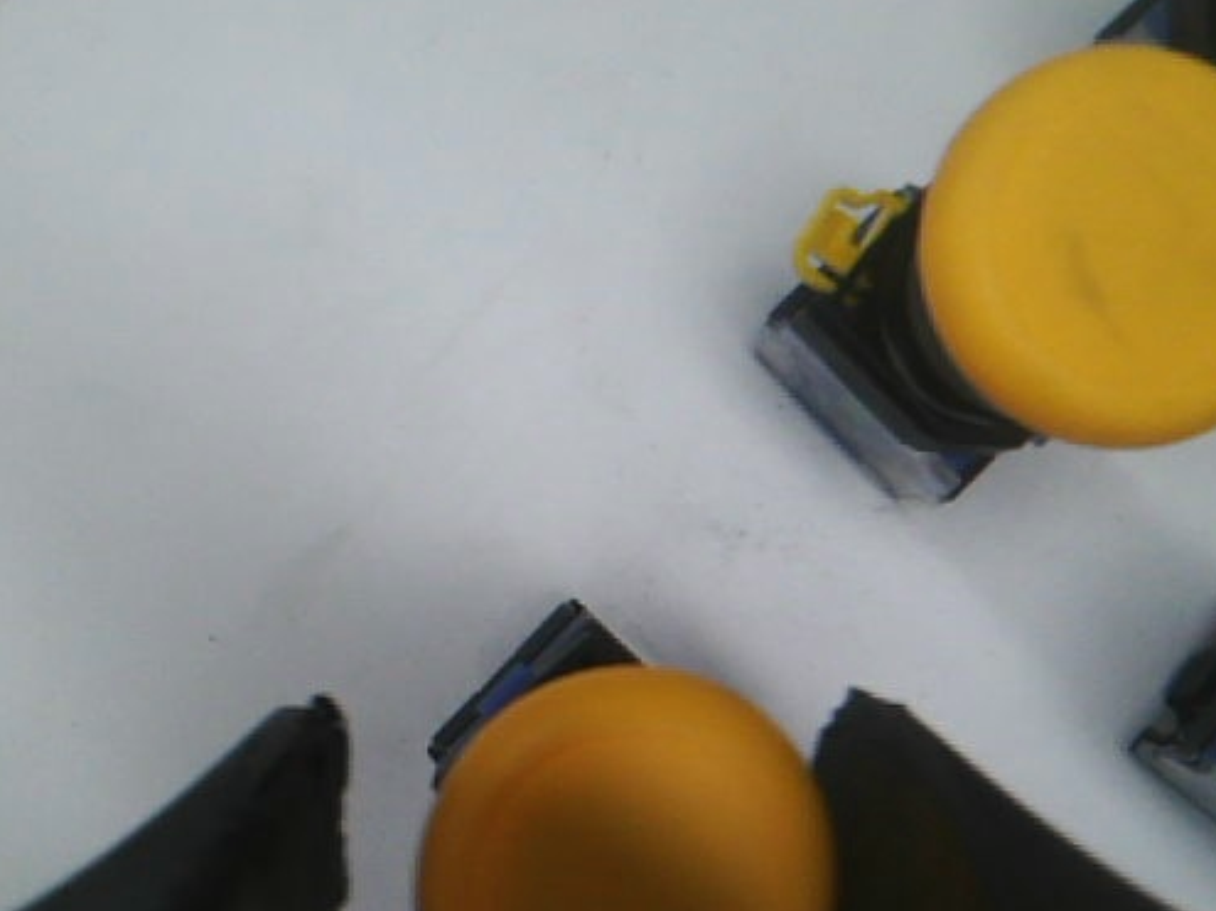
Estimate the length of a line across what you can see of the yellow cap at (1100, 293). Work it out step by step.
Real size ≈ 3.8 cm
Edges: (1033, 428), (1214, 66)
Size in the image = sqrt((1214 - 1033)^2 + (428 - 66)^2) = 405 px
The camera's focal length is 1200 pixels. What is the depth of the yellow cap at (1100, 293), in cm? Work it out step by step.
Depth = focal length * real size / size in the image = 1200 * 3.8 / 405 = 11.3 cm
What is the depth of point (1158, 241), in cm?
11.4
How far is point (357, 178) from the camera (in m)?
0.18
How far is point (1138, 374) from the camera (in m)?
0.11
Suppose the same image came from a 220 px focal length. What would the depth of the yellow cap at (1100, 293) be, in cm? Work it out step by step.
Depth = focal length * real size / size in the image = 220 * 3.8 / 405 = 2.1 cm
